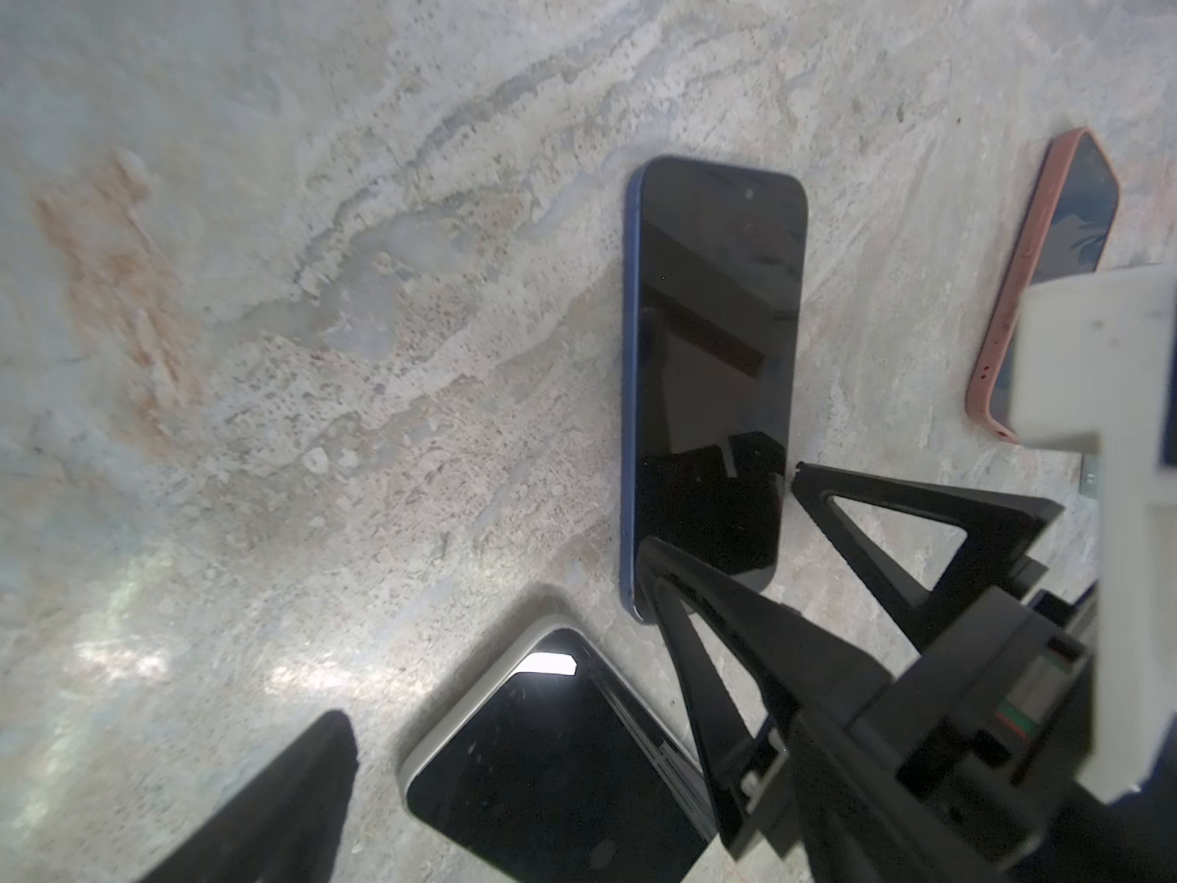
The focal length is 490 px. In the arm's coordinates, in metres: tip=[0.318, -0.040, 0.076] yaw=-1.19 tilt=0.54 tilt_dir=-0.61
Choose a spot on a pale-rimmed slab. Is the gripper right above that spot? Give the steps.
Pale-rimmed slab: pixel (551, 764)
Where the gripper would land: (470, 592)
Error right in the image ≈ 0.023 m
Error up in the image ≈ -0.060 m
Image right, in the arm's axes = (cos(yaw), sin(yaw)) = (cos(-1.19), sin(-1.19)) = (0.372, -0.928)
Image up, in the arm's axes = (-sin(yaw), cos(yaw)) = (0.928, 0.372)
Move = error right × image right + error up × image up = 0.023 × (0.372, -0.928) + (-0.060) × (0.928, 0.372) = (-0.047, -0.044) m
Goal = tip + move = (0.318, -0.040) + (-0.047, -0.044) = (0.271, -0.084) m
Length of the move = √((-0.047)² + (-0.044)²) = 0.064 m
Lined up (within 0.02 m)? 0.064 ≥ 0.02, so no
